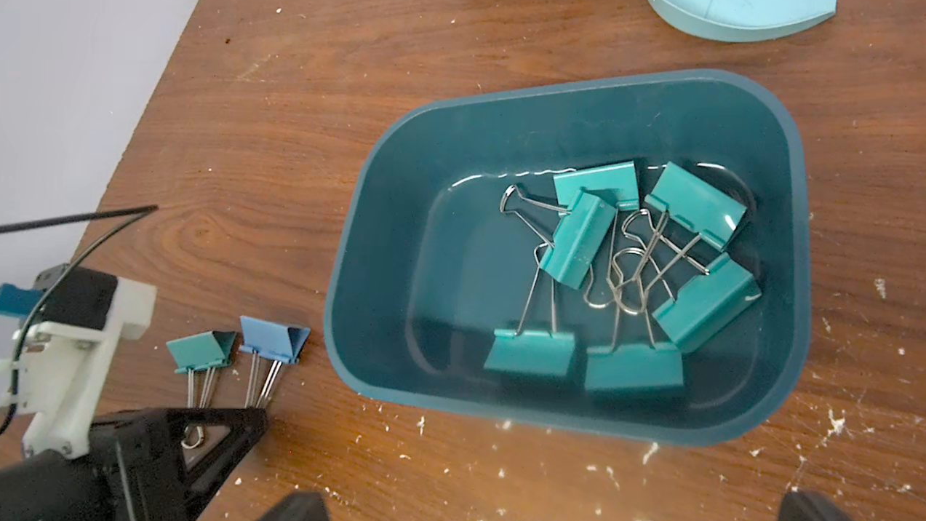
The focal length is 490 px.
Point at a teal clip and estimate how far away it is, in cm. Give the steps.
Position in the image: (715, 296)
Endpoints: (668, 336), (746, 270)
Span in the image = sqrt((746 - 668)**2 + (336 - 270)**2) = 102 px
Actual span ~ 5.1 cm
Depth = focal length * actual span / span in the image = 490 * 5.1 / 102 = 24.5 cm
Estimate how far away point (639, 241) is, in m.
0.291
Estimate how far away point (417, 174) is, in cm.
33.6
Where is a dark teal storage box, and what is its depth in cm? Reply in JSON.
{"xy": [433, 263], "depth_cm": 34.4}
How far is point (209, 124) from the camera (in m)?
0.526
